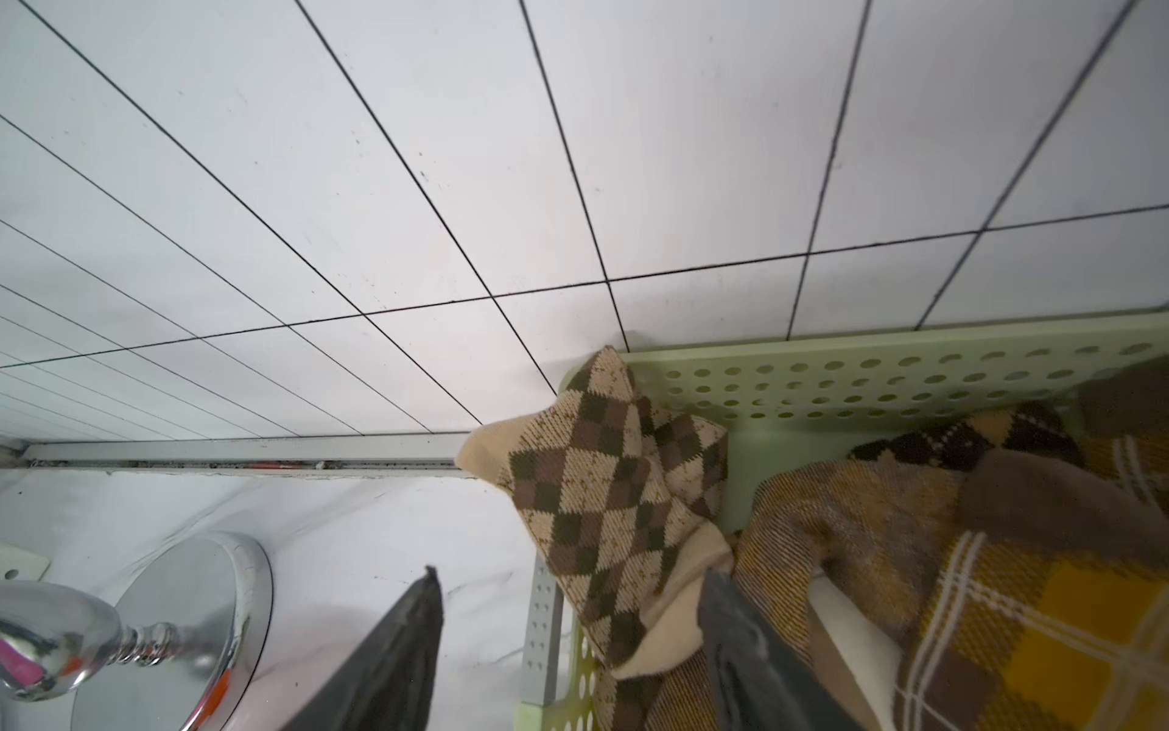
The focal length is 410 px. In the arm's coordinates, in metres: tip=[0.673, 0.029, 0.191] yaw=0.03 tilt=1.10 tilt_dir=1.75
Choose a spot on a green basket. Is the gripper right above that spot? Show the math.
Green basket: pixel (805, 399)
Spot straight below the gripper: (637, 638)
Offset right in the picture ~ 0.101 m
Offset up in the picture ~ 0.103 m
Picture right, in the arm's axes = (cos(yaw), sin(yaw)) = (cos(0.03), sin(0.03)) = (1.000, 0.030)
Picture up, in the arm's axes = (-sin(yaw), cos(yaw)) = (-0.030, 1.000)
Move = offset right * picture right + offset up * picture up = 0.101 * (1.000, 0.030) + 0.103 * (-0.030, 1.000) = (0.098, 0.106) m
Target = tip + move = (0.673, 0.029) + (0.098, 0.106) = (0.771, 0.135) m
Distance to move = sqrt(0.098**2 + 0.106**2) = 0.144 m
Lined up (within 0.02 m)? 0.144 >= 0.02, so no
